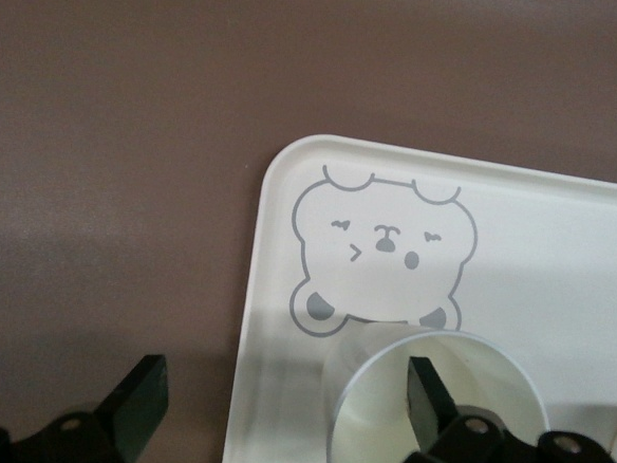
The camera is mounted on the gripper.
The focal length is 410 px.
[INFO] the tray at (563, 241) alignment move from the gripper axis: 16 centimetres to the right, then 5 centimetres up
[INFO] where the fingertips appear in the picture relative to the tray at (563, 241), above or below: below
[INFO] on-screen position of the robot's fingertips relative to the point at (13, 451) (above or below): above
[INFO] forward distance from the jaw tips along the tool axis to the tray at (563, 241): 8 centimetres
